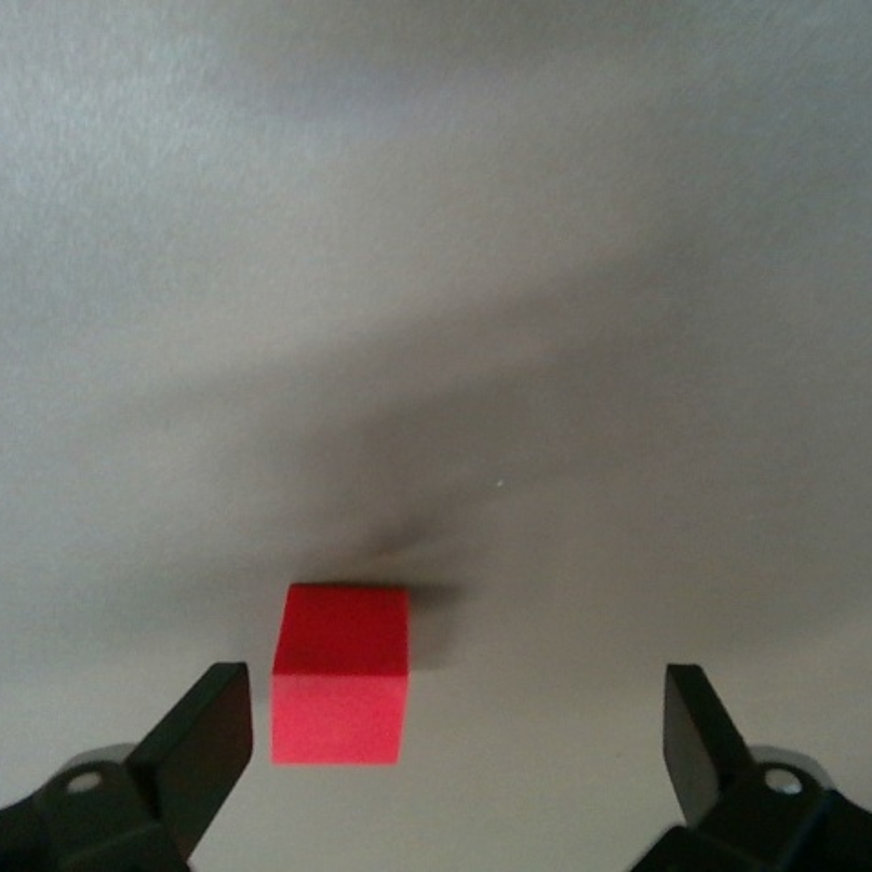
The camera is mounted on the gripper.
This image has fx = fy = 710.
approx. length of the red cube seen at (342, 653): 4.8 centimeters.
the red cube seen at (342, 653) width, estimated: 3.4 centimeters.
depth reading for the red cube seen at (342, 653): 18.6 centimeters.
